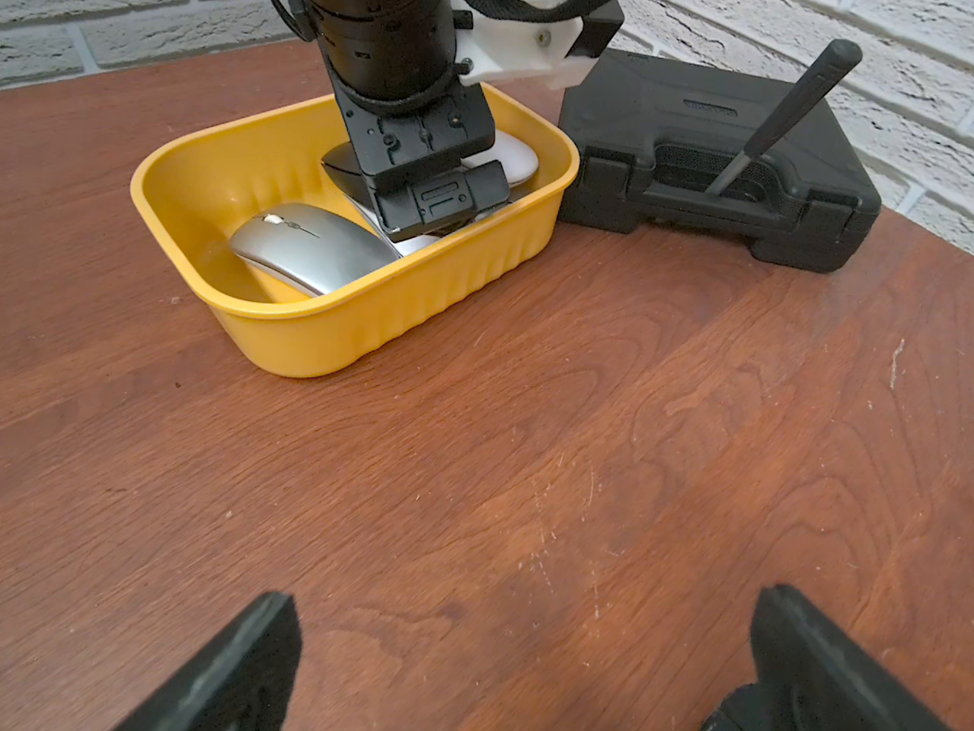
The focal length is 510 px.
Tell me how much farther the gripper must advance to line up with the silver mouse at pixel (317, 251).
9.1 inches.
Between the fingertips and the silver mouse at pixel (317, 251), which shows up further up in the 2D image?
The silver mouse at pixel (317, 251).
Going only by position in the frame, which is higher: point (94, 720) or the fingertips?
The fingertips.
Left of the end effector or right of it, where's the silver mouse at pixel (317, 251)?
Left.
